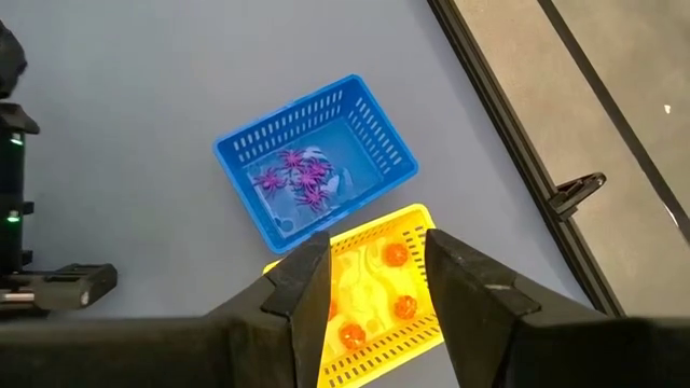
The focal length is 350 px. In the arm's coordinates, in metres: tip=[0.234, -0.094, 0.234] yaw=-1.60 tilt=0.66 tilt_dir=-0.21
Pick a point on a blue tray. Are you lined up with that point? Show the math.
Blue tray: pixel (313, 172)
Going straight down, the gripper lands at: (318, 282)
Gap right in the picture ≈ -0.008 m
Gap up in the picture ≈ 0.109 m
Picture right, in the arm's axes = (cos(yaw), sin(yaw)) = (cos(-1.60), sin(-1.60)) = (-0.029, -1.000)
Picture up, in the arm's axes = (-sin(yaw), cos(yaw)) = (1.000, -0.029)
Move = gap right × picture right + gap up × picture up = -0.008 × (-0.029, -1.000) + 0.109 × (1.000, -0.029) = (0.109, 0.005) m
Target = tip + move = (0.234, -0.094) + (0.109, 0.005) = (0.343, -0.089) m
Distance to move = √(0.109² + 0.005²) = 0.109 m
Lined up (within 0.02 m)? 0.109 ≥ 0.02, so no
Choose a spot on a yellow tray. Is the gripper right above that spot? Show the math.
Yellow tray: pixel (372, 296)
Going straight down, the gripper lands at: (318, 282)
Gap right in the picture ≈ 0.051 m
Gap up in the picture ≈ -0.014 m
Picture right, in the arm's axes = (cos(yaw), sin(yaw)) = (cos(-1.60), sin(-1.60)) = (-0.029, -1.000)
Picture up, in the arm's axes = (-sin(yaw), cos(yaw)) = (1.000, -0.029)
Move = gap right × picture right + gap up × picture up = 0.051 × (-0.029, -1.000) + (-0.014) × (1.000, -0.029) = (-0.015, -0.051) m
Target = tip + move = (0.234, -0.094) + (-0.015, -0.051) = (0.219, -0.145) m
Distance to move = √((-0.015)² + (-0.051)²) = 0.053 m
Lined up (within 0.02 m)? 0.053 ≥ 0.02, so no
